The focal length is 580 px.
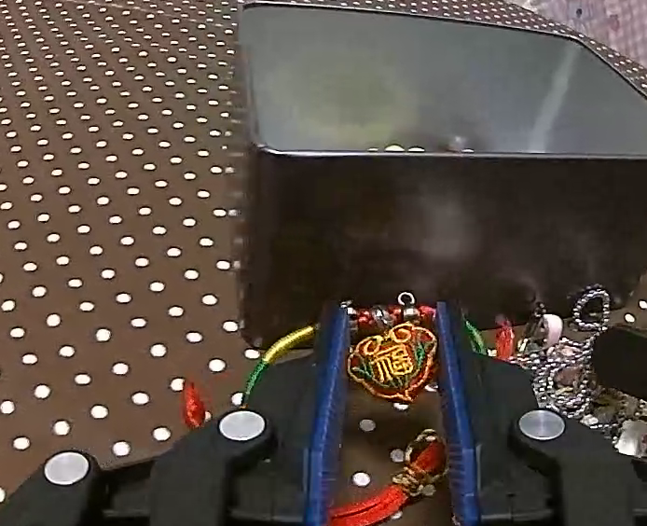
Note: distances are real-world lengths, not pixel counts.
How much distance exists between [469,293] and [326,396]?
8.5cm

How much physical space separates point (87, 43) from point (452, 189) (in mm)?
241

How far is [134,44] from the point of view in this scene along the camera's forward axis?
287 millimetres

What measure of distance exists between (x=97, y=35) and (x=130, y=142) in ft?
0.363

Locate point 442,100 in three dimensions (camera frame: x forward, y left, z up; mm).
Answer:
(219, -47, 65)

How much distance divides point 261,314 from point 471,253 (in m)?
0.058

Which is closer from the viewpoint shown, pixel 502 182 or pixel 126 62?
pixel 502 182

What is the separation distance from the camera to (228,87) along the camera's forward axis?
0.875 feet

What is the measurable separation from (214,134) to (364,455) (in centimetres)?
15.0

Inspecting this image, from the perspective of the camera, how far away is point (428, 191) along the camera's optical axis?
131 millimetres

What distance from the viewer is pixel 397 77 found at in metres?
0.209

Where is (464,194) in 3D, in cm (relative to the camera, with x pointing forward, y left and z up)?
(13.4, -3.4, 1.6)

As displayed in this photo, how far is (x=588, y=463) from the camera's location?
0.224ft

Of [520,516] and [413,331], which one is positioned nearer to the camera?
[520,516]

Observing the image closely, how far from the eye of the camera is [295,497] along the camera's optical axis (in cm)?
7.3

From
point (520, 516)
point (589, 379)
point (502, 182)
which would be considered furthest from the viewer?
point (589, 379)

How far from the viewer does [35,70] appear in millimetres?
254

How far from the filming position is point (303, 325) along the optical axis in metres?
0.159

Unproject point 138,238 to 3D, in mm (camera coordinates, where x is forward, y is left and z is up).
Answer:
(186, 62, 7)

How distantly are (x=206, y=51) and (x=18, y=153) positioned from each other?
0.125 metres

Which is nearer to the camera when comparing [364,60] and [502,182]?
[502,182]

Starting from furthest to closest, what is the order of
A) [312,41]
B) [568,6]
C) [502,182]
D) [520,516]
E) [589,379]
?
[568,6], [312,41], [589,379], [502,182], [520,516]

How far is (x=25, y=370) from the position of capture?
0.466 ft
